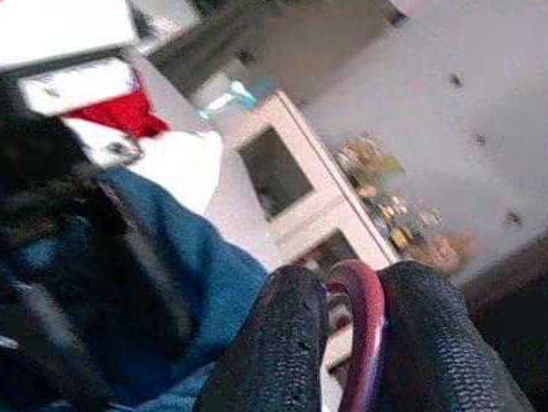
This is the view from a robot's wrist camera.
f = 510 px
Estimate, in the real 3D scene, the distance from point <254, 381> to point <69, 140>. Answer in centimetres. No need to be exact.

The real-world distance between point <254, 381> and point <69, 140> is approximately 16cm.

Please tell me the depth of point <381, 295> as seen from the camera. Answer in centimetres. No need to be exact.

Looking through the camera, point <381, 295> is about 8cm away.

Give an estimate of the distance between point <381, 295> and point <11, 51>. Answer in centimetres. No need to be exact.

The segment joining point <381, 295> and point <11, 51> has a length of 11cm.

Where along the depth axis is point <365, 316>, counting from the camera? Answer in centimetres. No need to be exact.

Point <365, 316> is at a depth of 8cm.

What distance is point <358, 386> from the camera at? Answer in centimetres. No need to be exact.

The estimated depth of point <358, 386> from the camera is 7cm.

